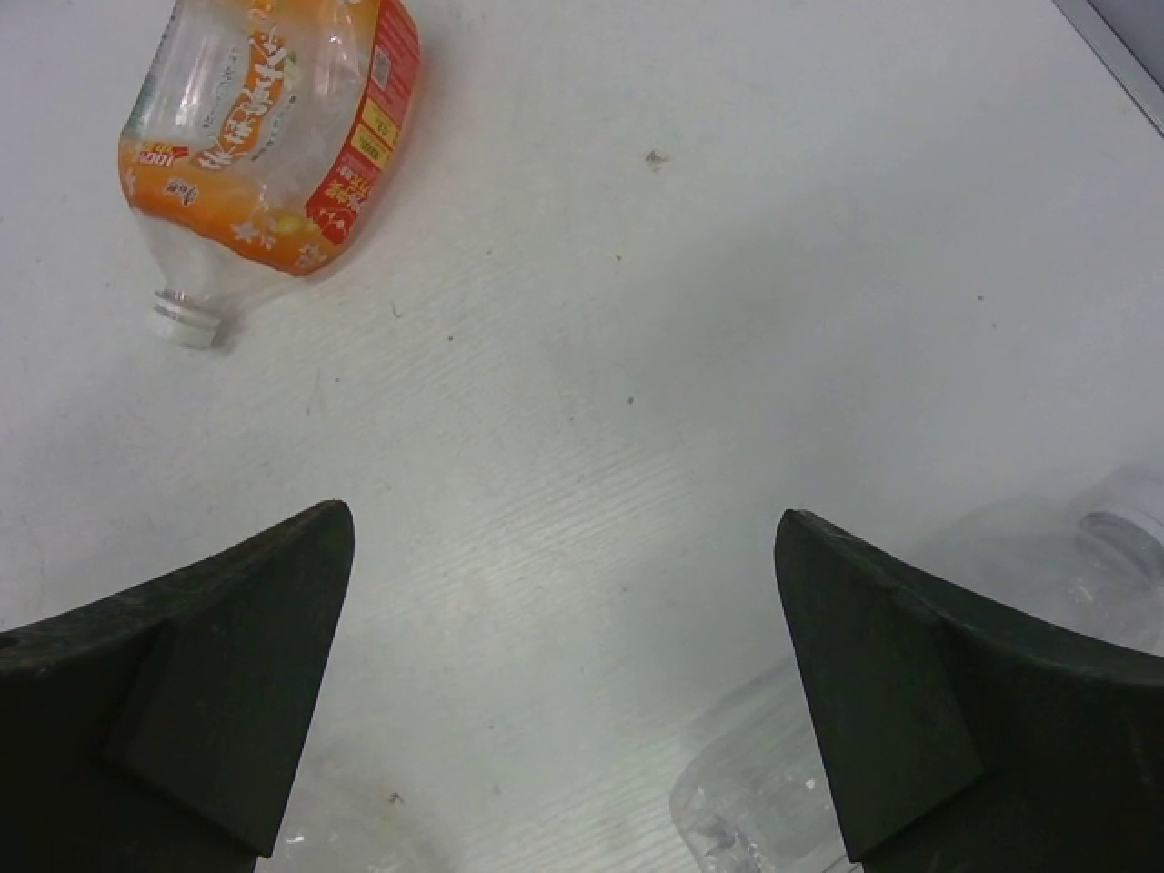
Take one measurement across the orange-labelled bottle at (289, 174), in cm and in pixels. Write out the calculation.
Real size ~ 12.1 cm
Edge pixels: (119, 174), (386, 174)
Size in pixels = 386 - 119 = 267 px
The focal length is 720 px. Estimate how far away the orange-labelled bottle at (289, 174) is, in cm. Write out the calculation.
Distance = focal length * real size / size in pixels = 720 * 12.1 / 267 = 32.6 cm
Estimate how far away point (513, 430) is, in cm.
32.7
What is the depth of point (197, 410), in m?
0.36
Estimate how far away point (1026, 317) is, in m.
0.29
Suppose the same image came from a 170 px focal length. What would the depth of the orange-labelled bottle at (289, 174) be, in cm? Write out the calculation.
Distance = focal length * real size / size in pixels = 170 * 12.1 / 267 = 7.7 cm
